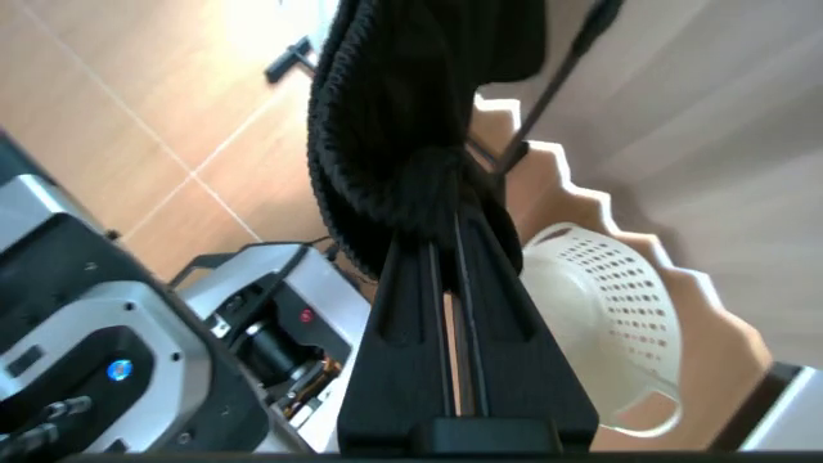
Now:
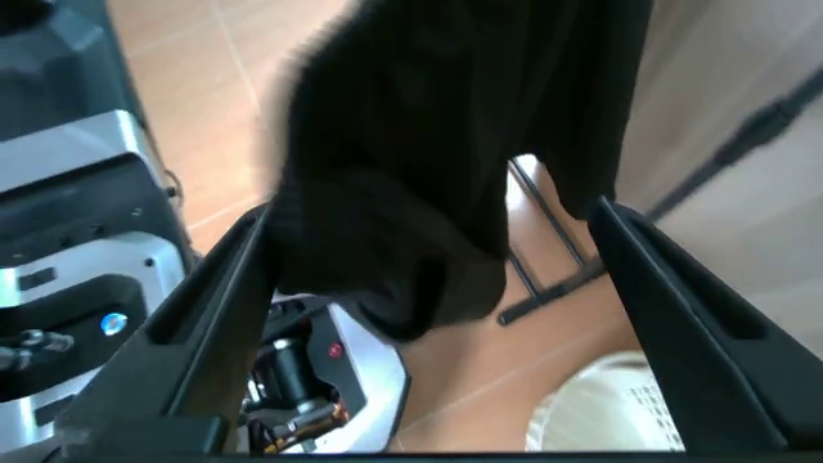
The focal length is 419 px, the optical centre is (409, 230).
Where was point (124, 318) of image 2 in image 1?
[127, 362]
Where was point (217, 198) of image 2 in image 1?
[124, 216]
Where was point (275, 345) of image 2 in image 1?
[248, 332]
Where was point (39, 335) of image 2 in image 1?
[60, 405]
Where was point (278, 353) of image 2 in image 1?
[253, 337]
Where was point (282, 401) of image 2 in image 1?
[275, 377]
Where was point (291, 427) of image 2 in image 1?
[291, 395]
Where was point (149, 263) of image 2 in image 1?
[129, 306]
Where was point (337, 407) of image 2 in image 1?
[326, 362]
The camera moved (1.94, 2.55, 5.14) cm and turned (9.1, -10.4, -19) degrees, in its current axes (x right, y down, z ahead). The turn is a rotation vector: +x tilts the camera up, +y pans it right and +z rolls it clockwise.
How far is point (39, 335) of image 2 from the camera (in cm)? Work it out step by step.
In image 1: (60, 405)
Lens distortion: small
With the camera's turn undone = (60, 405) rotated by (-9.1, 10.4, 19) degrees = (115, 352)
Disparity in x = 115 - 39 = 76 px
Pixels from centre = 115 - 409 = -294 px
Depth = (focal length · move right - pixels from centre · move ahead) / disparity = (419 · 1.94 - (-294) · 5.14) / 76 = (812.86 - (-1511.16)) / 76 = 2324.02 / 76 = 30.6 cm
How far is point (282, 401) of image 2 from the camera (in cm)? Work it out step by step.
In image 1: (275, 377)
Lens distortion: small
With the camera's turn undone = (275, 377) rotated by (-9.1, 10.4, 19) degrees = (297, 404)
Disparity in x = 297 - 282 = 15 px
Pixels from centre = 297 - 409 = -112 px
Depth = (focal length · move right - pixels from centre · move ahead) / disparity = (419 · 1.94 - (-112) · 5.14) / 15 = (812.86 - (-575.68)) / 15 = 1388.54 / 15 = 92.6 cm
